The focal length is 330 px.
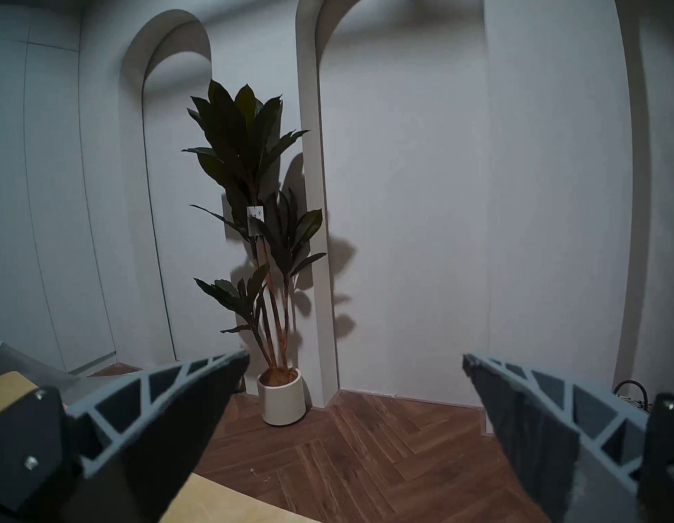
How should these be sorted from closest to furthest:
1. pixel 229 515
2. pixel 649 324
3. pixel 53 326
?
pixel 229 515, pixel 649 324, pixel 53 326

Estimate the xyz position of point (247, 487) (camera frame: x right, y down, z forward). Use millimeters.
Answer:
(-344, 851, 1173)

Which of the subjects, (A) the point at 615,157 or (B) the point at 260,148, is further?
(B) the point at 260,148

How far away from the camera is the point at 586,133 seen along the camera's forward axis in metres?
1.02

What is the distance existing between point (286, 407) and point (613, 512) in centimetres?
164.0

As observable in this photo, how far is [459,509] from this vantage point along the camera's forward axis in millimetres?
980

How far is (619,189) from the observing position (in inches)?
39.57

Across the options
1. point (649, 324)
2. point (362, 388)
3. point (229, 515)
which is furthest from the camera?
point (362, 388)

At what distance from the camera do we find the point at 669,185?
1055 millimetres

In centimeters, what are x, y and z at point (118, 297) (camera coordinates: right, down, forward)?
(-150.9, 24.6, 220.0)

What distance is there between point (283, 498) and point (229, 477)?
25.7 cm

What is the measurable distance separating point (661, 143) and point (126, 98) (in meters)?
2.81

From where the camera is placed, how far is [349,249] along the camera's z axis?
1.67 meters

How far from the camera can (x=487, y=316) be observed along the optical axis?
4.739 feet

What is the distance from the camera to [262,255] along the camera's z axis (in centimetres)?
154.8

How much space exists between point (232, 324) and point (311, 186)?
3.375ft

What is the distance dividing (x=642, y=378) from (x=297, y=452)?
61.20 inches

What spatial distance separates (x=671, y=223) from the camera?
1075 millimetres

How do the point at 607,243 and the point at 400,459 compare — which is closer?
the point at 607,243

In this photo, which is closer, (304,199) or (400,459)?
(400,459)

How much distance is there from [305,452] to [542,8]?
77.48 inches

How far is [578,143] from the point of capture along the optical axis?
1039mm

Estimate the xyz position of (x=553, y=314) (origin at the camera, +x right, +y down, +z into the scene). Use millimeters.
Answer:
(826, 202, 1171)
